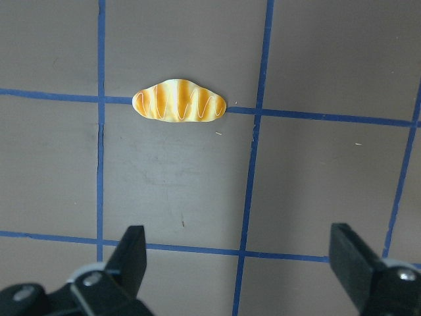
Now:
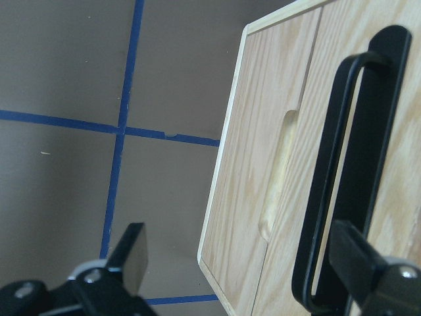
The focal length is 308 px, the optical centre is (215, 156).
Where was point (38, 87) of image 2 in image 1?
[357, 96]
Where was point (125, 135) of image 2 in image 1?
[417, 128]
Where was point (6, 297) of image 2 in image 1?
on the gripper
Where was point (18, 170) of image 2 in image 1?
[338, 158]
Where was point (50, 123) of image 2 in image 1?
[363, 122]
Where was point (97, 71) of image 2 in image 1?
[399, 79]
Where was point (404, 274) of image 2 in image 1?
on the gripper
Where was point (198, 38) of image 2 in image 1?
out of view
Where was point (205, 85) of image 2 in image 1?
out of view
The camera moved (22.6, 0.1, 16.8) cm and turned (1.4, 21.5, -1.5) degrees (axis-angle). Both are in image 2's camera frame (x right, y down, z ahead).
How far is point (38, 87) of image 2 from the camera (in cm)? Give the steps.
Same point in image 1: (357, 96)
Lens distortion: small
Without the rotation = (357, 96) rotated by (-1.4, -21.5, 1.5) degrees = (233, 111)
Shift in x = 233 − 38 = 195 px
Pixels from centre = 233 − 215 = 18 px
Depth = (focal length × move right − pixels from centre × move ahead) / shift = (308 × 22.6 − 18 × 16.8) / 195 = (6960.8 − 302.4) / 195 = 6658.4 / 195 = 34.1 cm
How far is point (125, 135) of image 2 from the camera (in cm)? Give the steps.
Same point in image 1: (417, 128)
Lens distortion: small
Without the rotation = (417, 128) rotated by (-1.4, -21.5, 1.5) degrees = (279, 142)
Shift in x = 279 − 125 = 154 px
Pixels from centre = 279 − 215 = 64 px
Depth = (focal length × move right − pixels from centre × move ahead) / shift = (308 × 22.6 − 64 × 16.8) / 154 = (6960.8 − 1075.2) / 154 = 5885.6 / 154 = 38.2 cm
